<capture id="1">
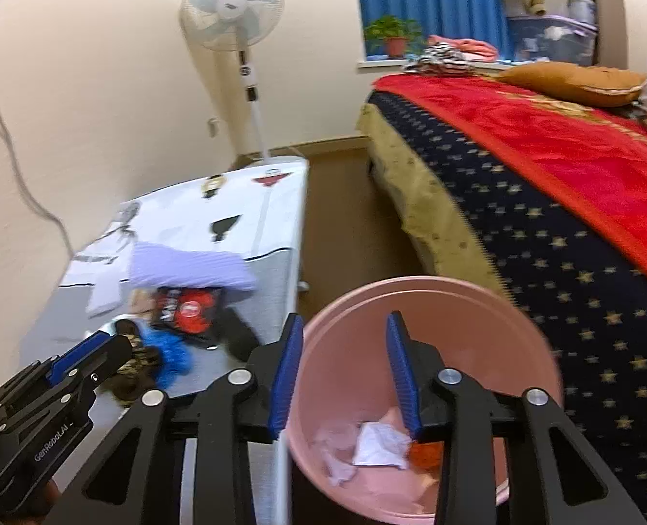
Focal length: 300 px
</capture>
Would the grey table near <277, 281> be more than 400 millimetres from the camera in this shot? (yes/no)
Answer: no
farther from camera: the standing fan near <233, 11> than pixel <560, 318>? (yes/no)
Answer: yes
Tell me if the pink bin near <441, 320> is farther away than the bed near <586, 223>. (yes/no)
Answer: yes
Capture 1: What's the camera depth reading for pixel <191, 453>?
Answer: 191 millimetres
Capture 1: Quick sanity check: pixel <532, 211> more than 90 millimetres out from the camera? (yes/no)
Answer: yes
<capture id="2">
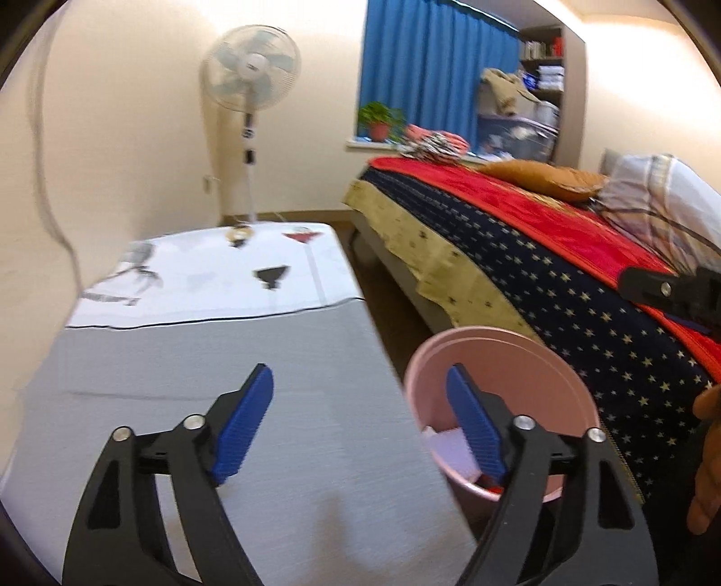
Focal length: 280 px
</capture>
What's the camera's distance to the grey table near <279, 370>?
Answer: 263 millimetres
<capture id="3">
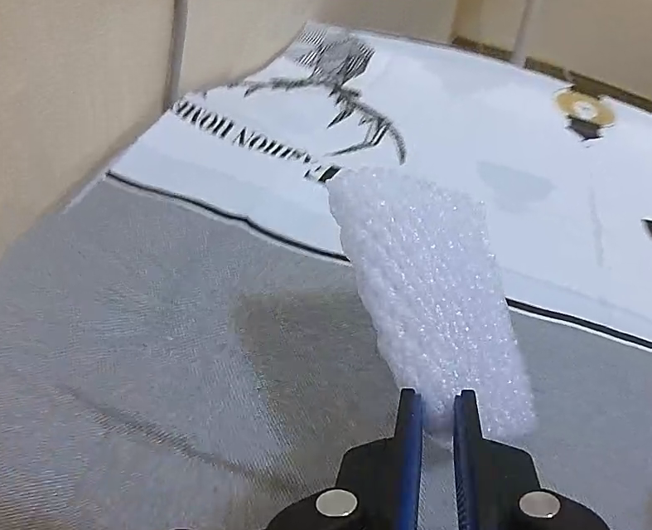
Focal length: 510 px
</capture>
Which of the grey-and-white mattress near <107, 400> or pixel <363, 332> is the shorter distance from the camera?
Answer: the grey-and-white mattress near <107, 400>
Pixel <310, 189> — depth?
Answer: 290 millimetres
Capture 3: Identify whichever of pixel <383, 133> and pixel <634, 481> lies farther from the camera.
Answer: pixel <383, 133>
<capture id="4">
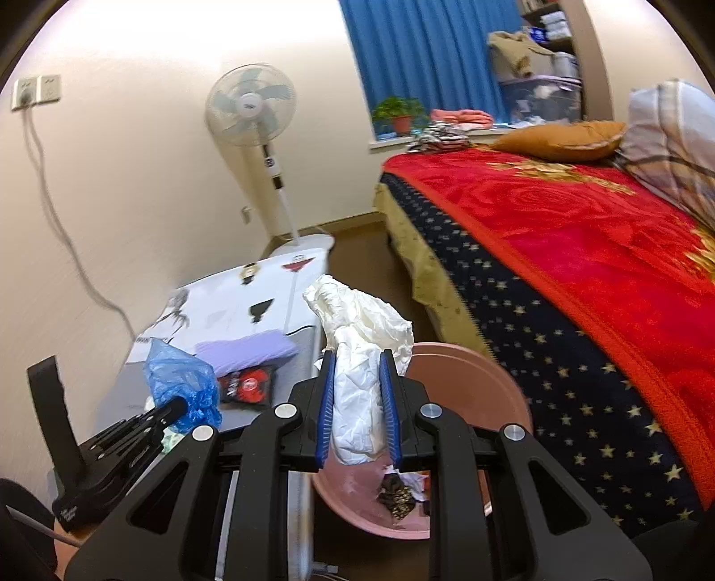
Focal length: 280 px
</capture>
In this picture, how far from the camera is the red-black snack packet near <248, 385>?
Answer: 331 millimetres
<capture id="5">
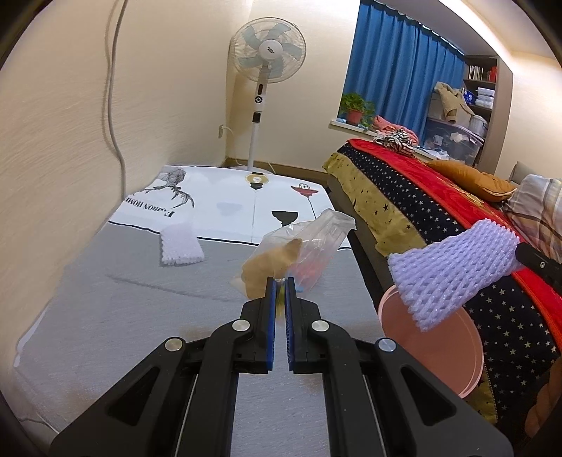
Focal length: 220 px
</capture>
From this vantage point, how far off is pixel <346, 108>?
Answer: 1602 millimetres
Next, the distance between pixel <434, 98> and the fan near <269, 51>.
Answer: 2028 millimetres
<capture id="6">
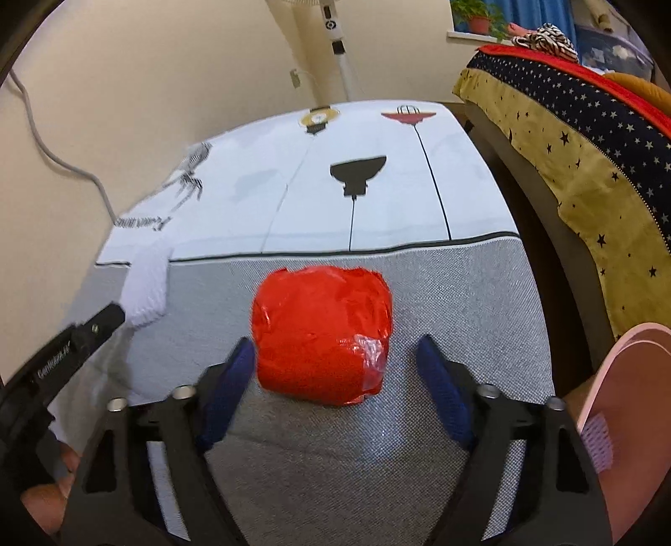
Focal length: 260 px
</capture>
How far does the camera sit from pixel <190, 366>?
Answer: 138 millimetres
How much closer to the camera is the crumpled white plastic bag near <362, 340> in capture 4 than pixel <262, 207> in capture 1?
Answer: 357 millimetres
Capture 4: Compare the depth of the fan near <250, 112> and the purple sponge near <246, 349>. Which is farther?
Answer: the fan
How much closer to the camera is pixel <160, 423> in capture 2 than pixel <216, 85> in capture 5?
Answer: 678 millimetres
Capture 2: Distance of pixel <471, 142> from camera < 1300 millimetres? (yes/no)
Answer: no
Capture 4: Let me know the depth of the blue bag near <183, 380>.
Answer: 215 millimetres
